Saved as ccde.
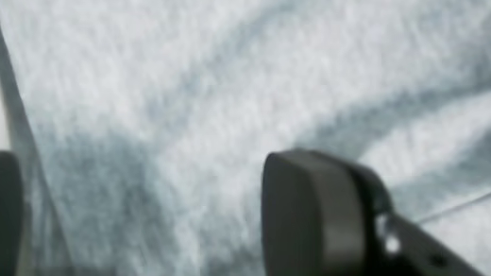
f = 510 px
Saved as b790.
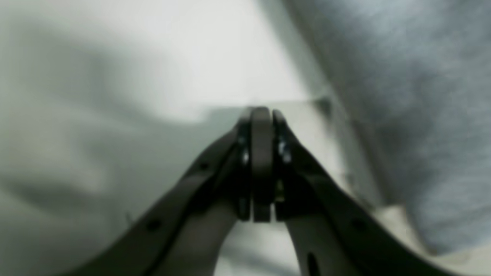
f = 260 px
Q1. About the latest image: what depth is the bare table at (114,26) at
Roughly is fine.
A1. 4 inches

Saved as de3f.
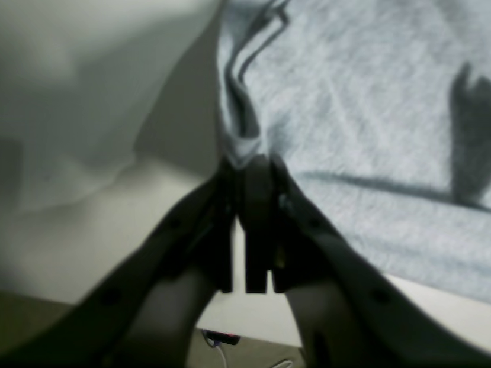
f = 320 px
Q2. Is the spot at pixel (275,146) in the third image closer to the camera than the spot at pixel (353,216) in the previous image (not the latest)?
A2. nope

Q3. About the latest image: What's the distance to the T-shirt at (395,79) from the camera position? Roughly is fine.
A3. 6 inches

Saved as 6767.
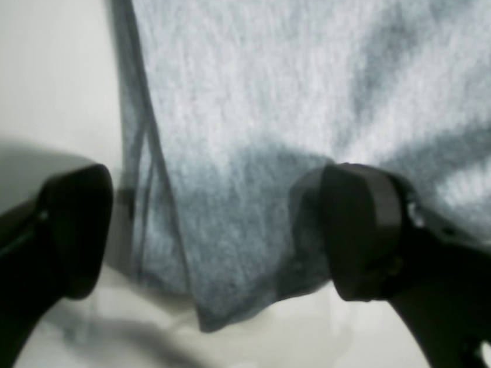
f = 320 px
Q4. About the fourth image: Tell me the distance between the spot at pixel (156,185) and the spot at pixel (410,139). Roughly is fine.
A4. 4 inches

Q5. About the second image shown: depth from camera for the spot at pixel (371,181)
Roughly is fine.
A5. 4 inches

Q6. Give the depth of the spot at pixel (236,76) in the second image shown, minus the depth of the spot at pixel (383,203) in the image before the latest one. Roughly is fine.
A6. -2 inches

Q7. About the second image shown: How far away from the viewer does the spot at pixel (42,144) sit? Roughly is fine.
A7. 6 inches

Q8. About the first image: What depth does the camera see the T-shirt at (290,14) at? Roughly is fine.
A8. 6 inches

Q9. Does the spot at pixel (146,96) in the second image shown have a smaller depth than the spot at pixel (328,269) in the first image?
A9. nope

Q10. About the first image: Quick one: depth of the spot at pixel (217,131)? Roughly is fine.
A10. 6 inches

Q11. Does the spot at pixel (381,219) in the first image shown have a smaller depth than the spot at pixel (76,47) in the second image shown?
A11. yep

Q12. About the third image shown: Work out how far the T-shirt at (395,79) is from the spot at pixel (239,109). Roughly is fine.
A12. 3 inches

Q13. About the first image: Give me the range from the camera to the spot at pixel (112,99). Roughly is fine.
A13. 6 inches

